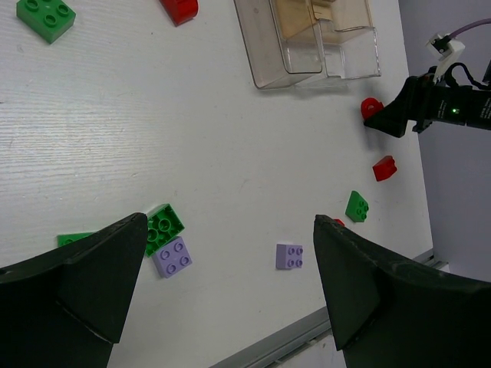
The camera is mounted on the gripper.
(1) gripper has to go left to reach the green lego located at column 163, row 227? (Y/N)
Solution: Y
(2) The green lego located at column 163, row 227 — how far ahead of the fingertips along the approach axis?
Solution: 0.081 m from the fingertips.
